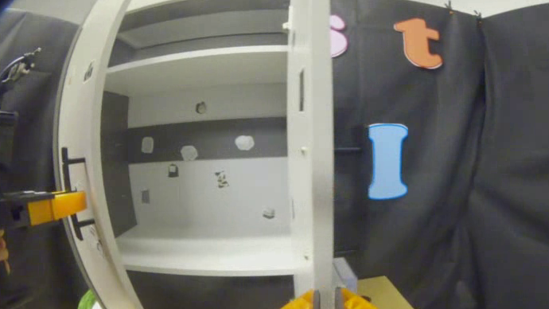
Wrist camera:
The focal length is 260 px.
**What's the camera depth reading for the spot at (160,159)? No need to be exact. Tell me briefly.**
I'd estimate 24 inches.

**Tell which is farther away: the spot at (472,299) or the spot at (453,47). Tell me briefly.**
The spot at (453,47) sits farther back.

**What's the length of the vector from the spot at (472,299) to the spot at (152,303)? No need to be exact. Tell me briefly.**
Around 43 inches, point to point.

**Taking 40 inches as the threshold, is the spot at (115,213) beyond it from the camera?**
nope

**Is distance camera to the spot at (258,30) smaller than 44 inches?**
yep

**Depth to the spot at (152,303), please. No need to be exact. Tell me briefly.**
Approximately 19 inches.

